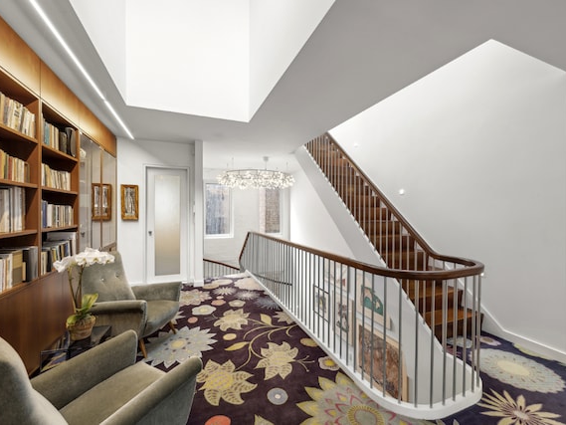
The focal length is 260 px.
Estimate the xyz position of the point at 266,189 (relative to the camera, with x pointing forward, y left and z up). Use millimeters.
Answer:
(8340, 521, 734)

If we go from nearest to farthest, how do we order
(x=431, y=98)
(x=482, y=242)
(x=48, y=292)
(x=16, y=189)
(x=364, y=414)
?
(x=364, y=414)
(x=16, y=189)
(x=48, y=292)
(x=482, y=242)
(x=431, y=98)

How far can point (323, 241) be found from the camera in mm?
6503

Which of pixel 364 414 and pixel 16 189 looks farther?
pixel 16 189

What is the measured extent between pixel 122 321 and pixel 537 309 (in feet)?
12.6

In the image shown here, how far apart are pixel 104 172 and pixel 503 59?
5.20m

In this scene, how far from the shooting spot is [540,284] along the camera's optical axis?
2476 mm

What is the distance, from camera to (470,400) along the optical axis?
1.76 m

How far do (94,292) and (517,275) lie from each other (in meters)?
4.20

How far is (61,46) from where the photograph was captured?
6.78ft

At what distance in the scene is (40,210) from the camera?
2238 millimetres

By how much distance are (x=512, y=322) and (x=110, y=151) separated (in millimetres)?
5674

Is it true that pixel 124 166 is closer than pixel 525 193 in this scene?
No

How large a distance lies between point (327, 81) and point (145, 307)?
2.55 metres

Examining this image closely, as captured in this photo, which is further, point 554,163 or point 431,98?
point 431,98

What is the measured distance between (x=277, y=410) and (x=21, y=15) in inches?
122

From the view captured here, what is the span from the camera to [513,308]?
269 centimetres

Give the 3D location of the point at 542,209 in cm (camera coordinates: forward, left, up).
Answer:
(245, -251, 3)

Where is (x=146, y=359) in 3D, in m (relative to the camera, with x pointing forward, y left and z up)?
(2.35, 1.20, -1.30)

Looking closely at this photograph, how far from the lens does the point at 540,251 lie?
2.48 meters

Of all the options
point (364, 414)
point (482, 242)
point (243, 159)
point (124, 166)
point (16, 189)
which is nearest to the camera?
point (364, 414)

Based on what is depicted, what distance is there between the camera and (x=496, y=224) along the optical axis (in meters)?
2.83

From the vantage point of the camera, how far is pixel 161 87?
3.12 meters
